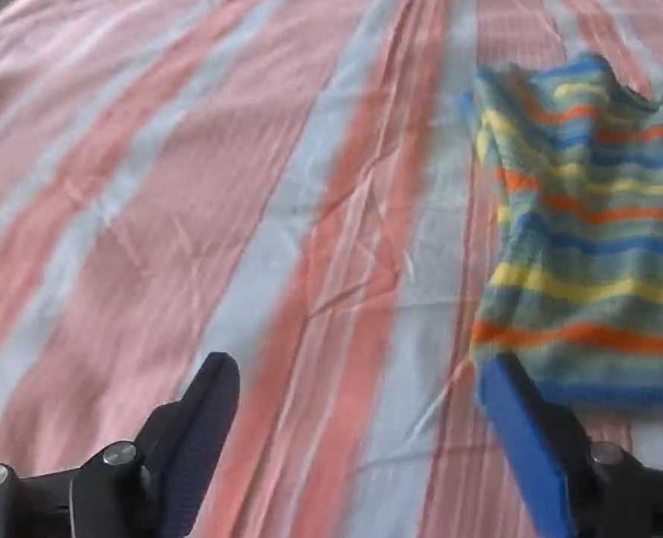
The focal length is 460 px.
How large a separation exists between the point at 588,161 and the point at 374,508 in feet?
0.704

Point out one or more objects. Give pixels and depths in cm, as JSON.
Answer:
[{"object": "small striped knit garment", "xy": [626, 233], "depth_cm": 20.2}]

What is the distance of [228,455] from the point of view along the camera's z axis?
15.8 cm

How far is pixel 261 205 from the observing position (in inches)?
9.13

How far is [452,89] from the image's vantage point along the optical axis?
28.9 cm

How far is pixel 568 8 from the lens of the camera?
0.391 meters

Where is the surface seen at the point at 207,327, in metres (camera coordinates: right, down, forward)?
(-0.053, 0.025, 0.191)

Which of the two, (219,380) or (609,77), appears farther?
(609,77)

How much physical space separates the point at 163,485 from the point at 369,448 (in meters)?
0.100

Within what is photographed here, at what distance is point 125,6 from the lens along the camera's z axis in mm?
441

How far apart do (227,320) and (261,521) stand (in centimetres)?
8.5

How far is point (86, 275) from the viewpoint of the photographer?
0.211 metres

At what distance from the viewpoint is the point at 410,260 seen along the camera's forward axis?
20.6cm

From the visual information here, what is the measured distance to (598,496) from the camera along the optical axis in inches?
2.51

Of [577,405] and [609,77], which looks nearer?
[577,405]

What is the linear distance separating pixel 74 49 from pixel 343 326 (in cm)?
41.0

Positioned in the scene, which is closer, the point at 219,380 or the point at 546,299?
the point at 219,380

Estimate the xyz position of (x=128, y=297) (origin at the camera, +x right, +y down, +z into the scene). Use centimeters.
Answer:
(-9.5, 1.4, 20.2)
